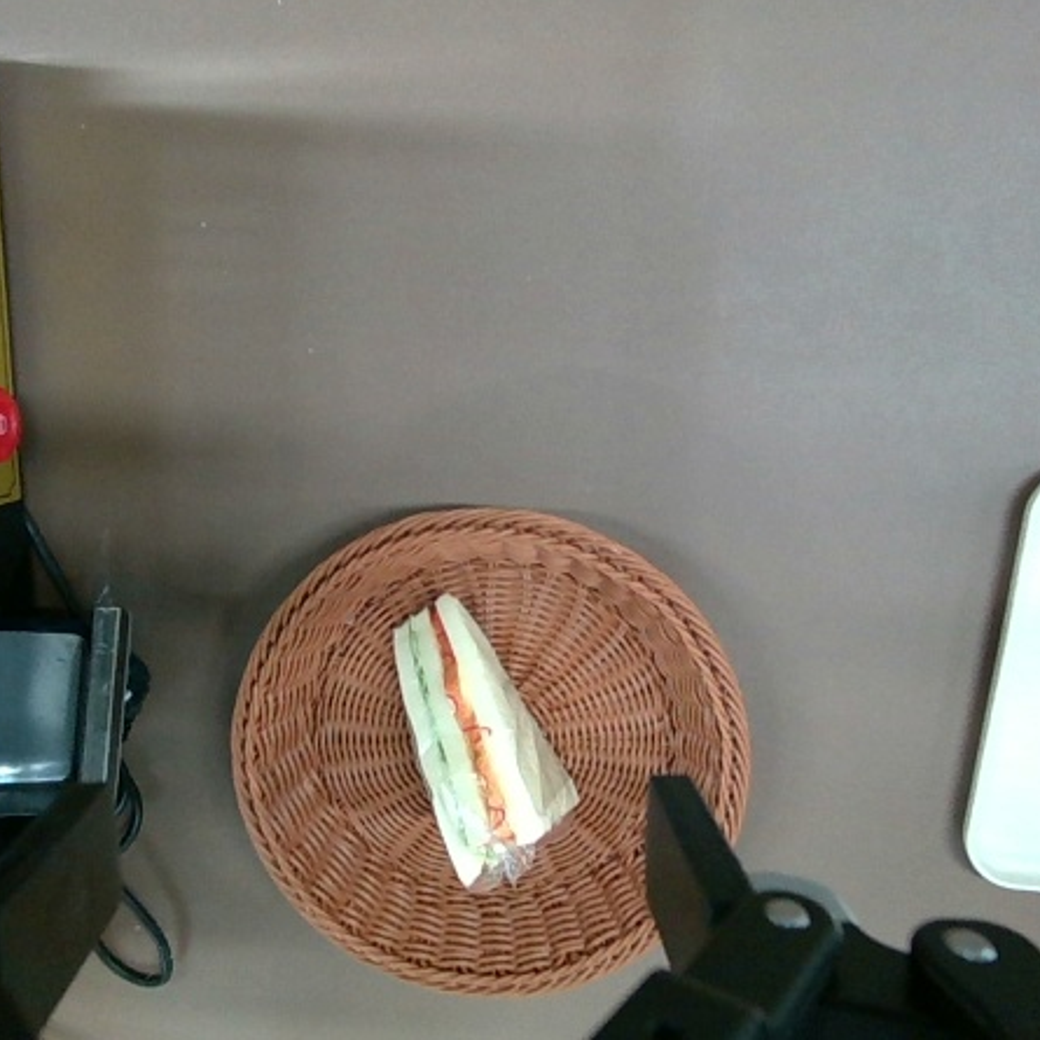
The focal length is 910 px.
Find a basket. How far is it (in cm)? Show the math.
Pixel: (335, 716)
Edge pixels: (334, 943), (638, 554)
Size in pixels = sqrt((638 - 334)^2 + (943 - 554)^2) = 494 px
True size ≈ 29.2 cm
Distance = focal length * true size / size in pixels = 910 * 29.2 / 494 = 53.8 cm
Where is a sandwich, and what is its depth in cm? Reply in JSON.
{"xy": [482, 744], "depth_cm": 46.4}
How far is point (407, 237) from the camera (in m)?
0.52
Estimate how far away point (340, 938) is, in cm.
52.9
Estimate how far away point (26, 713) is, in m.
0.51
